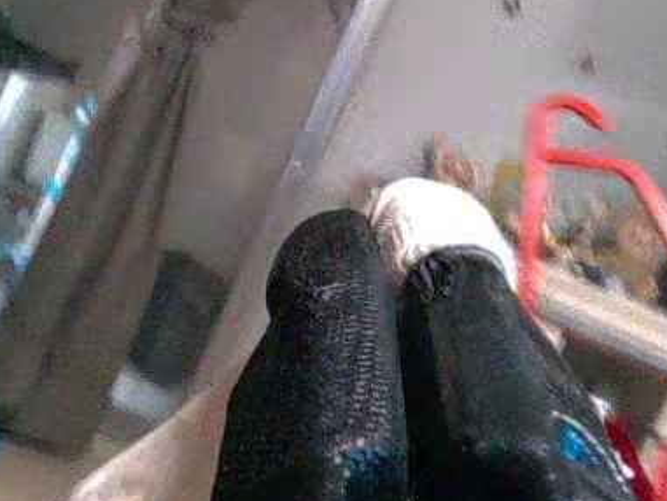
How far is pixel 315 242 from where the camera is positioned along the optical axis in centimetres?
8.3

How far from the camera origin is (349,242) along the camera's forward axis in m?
0.081

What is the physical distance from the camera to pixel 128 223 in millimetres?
1232

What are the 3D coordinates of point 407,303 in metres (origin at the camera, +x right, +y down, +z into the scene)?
(0.008, 0.006, 0.077)

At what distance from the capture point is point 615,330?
25.55 inches

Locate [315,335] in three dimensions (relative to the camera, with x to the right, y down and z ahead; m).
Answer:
(-0.002, 0.008, 0.068)

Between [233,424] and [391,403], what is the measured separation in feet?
0.052

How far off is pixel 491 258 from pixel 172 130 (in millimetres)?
1168

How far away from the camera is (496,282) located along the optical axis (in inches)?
2.95

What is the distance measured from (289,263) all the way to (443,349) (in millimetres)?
21

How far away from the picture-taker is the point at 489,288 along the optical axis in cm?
7.3

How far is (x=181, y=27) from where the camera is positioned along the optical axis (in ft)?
3.846

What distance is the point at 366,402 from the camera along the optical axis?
6.2 cm

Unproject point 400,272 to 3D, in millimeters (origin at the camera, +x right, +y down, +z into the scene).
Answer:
(8, 2, 81)

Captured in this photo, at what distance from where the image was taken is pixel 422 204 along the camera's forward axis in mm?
88
